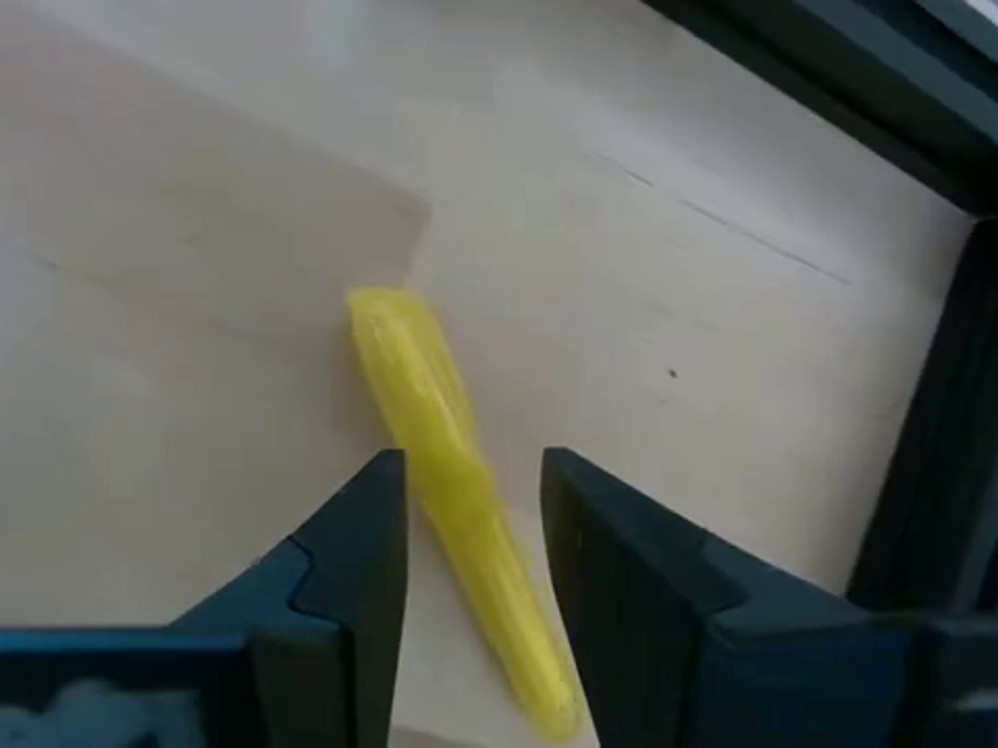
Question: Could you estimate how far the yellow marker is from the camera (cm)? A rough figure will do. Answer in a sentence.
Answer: The depth of the yellow marker is 12cm.

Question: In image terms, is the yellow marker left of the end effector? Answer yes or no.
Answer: Yes.

